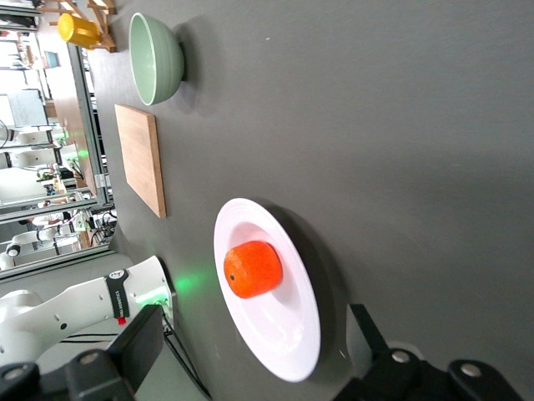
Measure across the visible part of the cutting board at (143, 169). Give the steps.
True size ≈ 24.9 cm
Endpoints: (134, 108), (149, 207)
Apparent size = √((149 − 134)² + (207 − 108)²) = 100 px
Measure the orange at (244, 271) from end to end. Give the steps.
True size ≈ 6.7 cm
Endpoints: (226, 279), (278, 258)
Apparent size = √((278 − 226)² + (279 − 258)²) = 56 px
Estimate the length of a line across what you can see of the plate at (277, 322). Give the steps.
True size ≈ 21.4 cm
Endpoints: (234, 198), (299, 381)
Apparent size = √((299 − 234)² + (381 − 198)²) = 194 px
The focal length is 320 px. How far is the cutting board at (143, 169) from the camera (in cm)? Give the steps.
Distance from the camera = focal length × true size ÷ apparent size = 320 × 24.9 ÷ 100 = 79.7 cm
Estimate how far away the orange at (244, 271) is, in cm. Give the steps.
Distance from the camera = focal length × true size ÷ apparent size = 320 × 6.7 ÷ 56 = 38.3 cm
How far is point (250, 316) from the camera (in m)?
0.443
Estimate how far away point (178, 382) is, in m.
0.812
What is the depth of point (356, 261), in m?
0.293
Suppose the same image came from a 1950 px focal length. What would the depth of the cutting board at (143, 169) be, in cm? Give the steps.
Distance from the camera = focal length × true size ÷ apparent size = 1950 × 24.9 ÷ 100 = 485.6 cm
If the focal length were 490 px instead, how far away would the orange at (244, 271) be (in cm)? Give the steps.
Distance from the camera = focal length × true size ÷ apparent size = 490 × 6.7 ÷ 56 = 58.6 cm
